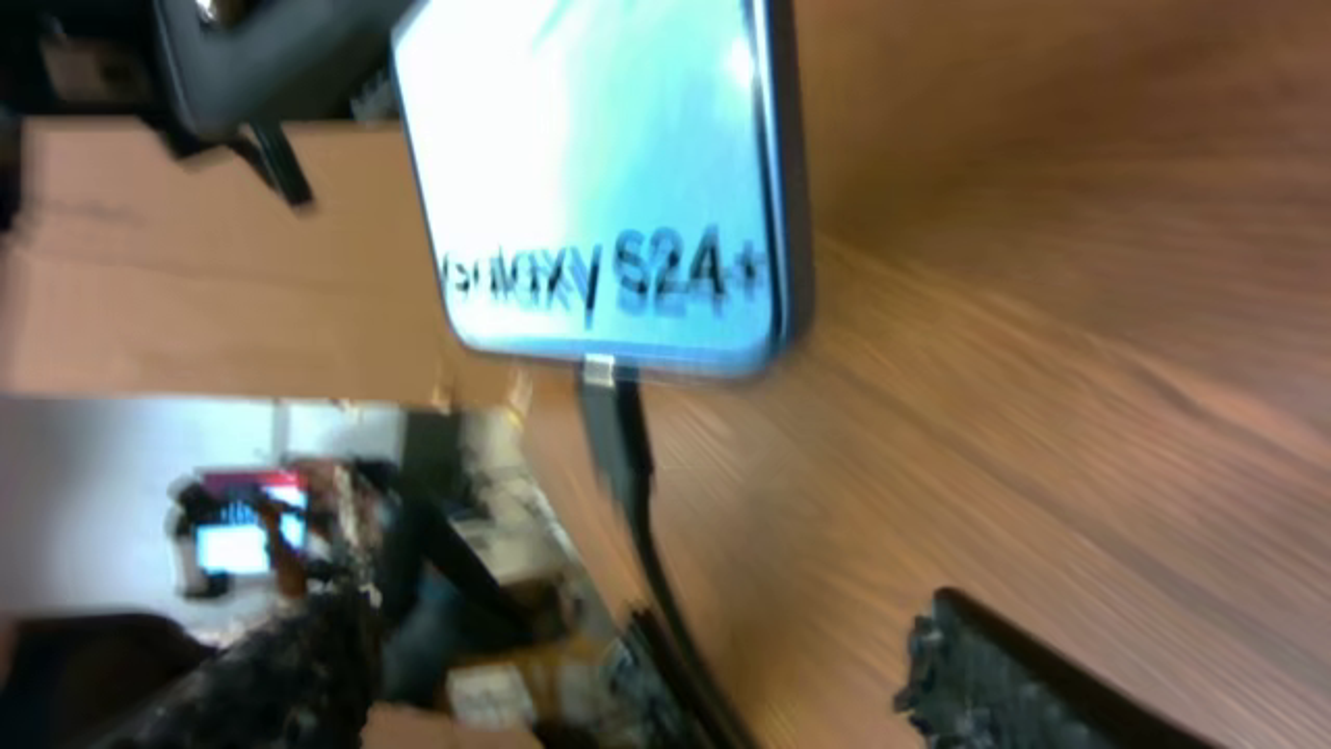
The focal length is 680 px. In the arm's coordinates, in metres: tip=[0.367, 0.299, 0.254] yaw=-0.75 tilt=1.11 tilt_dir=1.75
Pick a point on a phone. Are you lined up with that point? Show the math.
Phone: at (604, 111)
Spot straight below the gripper: (1301, 533)
Offset right in the image: about 0.012 m, ignoring height (the point only appears left of the landing spot because of the viewpoint)
Offset up in the image: about 0.065 m
Image right, in the arm's axes = (cos(yaw), sin(yaw)) = (cos(-0.75), sin(-0.75)) = (0.732, -0.682)
Image up, in the arm's axes = (-sin(yaw), cos(yaw)) = (0.682, 0.732)
Move = offset right * image right + offset up * image up = 0.012 * (0.732, -0.682) + 0.065 * (0.682, 0.732) = (0.053, 0.039) m
Target = tip + move = (0.367, 0.299) + (0.053, 0.039) = (0.420, 0.338) m
Length of the move = sqrt(0.053^2 + 0.039^2) = 0.066 m
Lined up (within 0.02 m)? 0.066 >= 0.02, so no
